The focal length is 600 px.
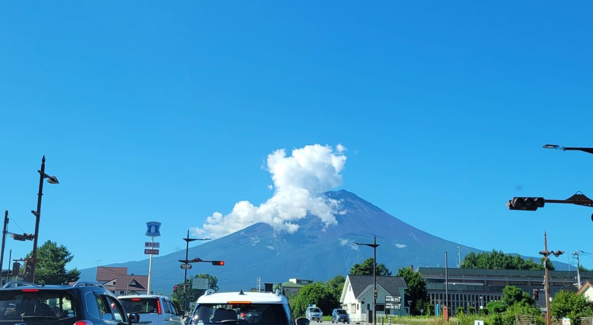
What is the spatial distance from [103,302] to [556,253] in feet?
152

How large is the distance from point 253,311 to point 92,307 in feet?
8.40

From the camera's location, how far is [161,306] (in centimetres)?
1655

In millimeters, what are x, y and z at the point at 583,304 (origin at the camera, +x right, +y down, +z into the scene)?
(22104, 10955, 46685)

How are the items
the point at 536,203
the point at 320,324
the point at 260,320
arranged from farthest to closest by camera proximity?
the point at 320,324
the point at 536,203
the point at 260,320

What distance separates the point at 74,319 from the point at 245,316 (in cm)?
258

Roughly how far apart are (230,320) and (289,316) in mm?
890

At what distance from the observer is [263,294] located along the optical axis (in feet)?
29.9

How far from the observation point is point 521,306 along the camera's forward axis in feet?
180

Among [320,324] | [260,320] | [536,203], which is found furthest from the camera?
[320,324]

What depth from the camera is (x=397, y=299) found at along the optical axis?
218 ft

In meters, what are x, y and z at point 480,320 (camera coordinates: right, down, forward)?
(15.12, 12.97, 49.60)

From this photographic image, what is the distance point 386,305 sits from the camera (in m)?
72.5

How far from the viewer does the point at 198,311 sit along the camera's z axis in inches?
340

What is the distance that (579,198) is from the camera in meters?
23.1

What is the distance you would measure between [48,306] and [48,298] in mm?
130

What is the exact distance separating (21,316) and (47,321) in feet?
1.49

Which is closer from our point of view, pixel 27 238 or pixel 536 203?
pixel 536 203

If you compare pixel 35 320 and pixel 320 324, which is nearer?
pixel 35 320

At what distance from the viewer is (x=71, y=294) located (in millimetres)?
9175

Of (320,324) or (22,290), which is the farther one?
(320,324)

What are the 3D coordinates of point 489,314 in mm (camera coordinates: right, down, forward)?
(21377, 16850, 67047)

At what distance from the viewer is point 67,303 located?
9.38 metres
